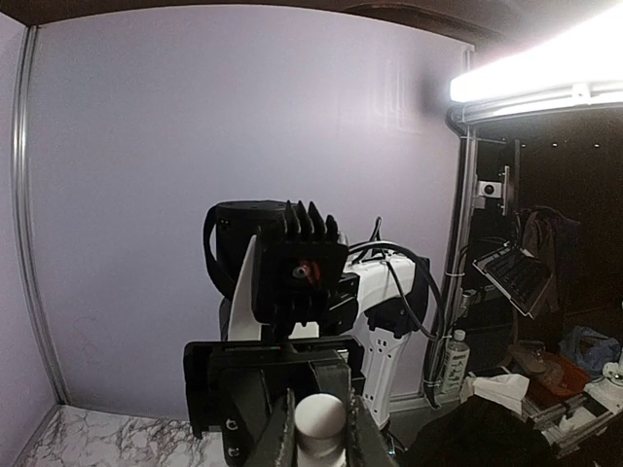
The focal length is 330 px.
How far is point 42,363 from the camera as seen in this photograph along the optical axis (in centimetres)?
59.4

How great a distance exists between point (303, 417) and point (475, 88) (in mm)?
606

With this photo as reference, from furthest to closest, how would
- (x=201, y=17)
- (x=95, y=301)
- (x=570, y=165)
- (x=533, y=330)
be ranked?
(x=570, y=165)
(x=533, y=330)
(x=95, y=301)
(x=201, y=17)

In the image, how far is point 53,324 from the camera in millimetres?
617

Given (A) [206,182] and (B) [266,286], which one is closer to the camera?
(B) [266,286]

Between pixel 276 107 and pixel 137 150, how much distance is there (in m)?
0.295

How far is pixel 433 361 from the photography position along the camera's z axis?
784 millimetres

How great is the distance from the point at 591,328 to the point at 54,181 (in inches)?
87.85

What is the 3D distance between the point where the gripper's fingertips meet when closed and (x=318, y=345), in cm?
8.6

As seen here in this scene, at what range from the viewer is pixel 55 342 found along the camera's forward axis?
0.627m

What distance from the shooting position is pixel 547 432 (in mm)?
595

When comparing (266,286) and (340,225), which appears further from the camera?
(340,225)

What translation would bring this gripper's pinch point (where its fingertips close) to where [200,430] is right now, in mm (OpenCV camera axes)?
(-67, 55, 63)

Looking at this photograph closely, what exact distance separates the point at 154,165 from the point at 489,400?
2.920ft

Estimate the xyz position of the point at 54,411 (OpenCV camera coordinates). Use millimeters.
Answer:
(-677, 440, 575)

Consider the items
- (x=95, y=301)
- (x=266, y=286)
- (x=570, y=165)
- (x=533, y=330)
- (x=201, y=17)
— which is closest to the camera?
(x=266, y=286)

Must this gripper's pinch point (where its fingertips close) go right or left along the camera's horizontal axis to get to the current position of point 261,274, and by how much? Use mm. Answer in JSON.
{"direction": "left", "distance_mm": 23}

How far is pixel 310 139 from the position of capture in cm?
63.2

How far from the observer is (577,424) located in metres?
0.586

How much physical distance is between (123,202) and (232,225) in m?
0.517

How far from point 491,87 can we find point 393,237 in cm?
37.3

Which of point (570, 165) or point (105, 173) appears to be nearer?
point (105, 173)

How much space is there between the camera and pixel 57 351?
2.073ft

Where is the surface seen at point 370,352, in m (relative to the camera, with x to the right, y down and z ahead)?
(0.086, 0.185, 0.514)

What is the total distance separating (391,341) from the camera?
491 millimetres

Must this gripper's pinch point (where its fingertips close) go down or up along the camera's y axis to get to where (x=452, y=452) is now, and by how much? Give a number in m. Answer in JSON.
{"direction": "down", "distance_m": 0.389}

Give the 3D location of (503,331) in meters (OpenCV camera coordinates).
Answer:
(0.848, 0.418, 1.299)
